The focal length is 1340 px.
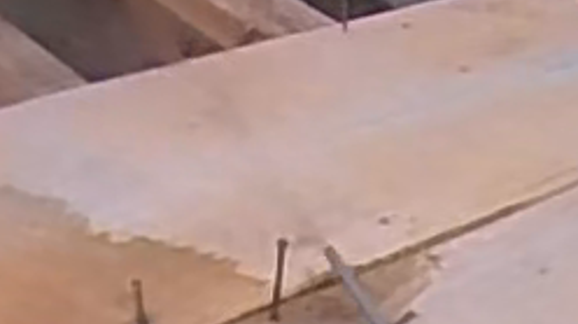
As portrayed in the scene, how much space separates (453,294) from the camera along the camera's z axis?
75.8 centimetres

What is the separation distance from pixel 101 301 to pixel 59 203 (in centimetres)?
9.6

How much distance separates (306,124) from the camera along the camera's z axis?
889mm

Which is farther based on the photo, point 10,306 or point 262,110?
point 262,110

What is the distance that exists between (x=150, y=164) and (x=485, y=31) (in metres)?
0.332

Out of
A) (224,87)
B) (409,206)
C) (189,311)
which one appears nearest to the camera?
(189,311)

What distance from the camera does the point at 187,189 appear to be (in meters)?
0.831

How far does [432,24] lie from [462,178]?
8.71 inches

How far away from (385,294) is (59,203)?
20.8 cm

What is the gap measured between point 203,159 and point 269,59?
129 millimetres

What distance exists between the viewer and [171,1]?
45.57 inches

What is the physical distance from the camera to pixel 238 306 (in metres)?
0.747

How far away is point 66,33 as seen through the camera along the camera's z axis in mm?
2543

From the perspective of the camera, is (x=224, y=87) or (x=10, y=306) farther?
(x=224, y=87)

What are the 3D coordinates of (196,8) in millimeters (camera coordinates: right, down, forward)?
(-76, -128, 1142)

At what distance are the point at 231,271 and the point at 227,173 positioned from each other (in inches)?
3.56

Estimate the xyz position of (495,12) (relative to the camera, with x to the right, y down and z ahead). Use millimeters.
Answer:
(168, -122, 1085)

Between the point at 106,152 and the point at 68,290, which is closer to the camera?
the point at 68,290

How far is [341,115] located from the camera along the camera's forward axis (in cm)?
90.3

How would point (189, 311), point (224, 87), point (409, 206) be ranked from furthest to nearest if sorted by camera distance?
point (224, 87) → point (409, 206) → point (189, 311)

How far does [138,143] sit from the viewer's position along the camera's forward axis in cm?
86.8

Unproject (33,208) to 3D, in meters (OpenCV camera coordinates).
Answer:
(-0.151, 0.028, 0.819)

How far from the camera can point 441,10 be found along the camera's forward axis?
3.553 feet
